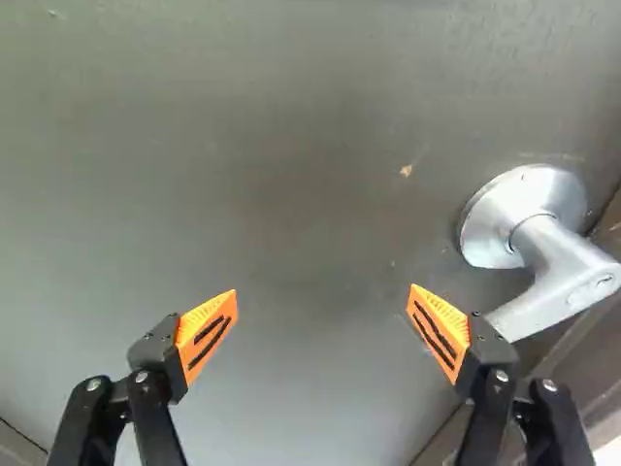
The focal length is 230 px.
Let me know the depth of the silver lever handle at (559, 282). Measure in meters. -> 0.126 meters
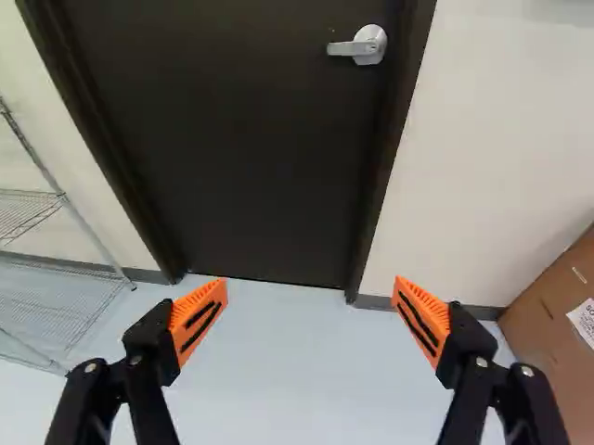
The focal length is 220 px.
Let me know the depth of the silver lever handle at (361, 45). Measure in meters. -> 0.512 meters
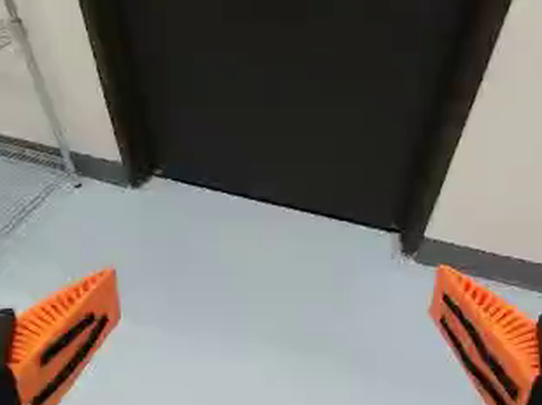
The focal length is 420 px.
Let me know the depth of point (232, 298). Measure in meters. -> 1.113 meters
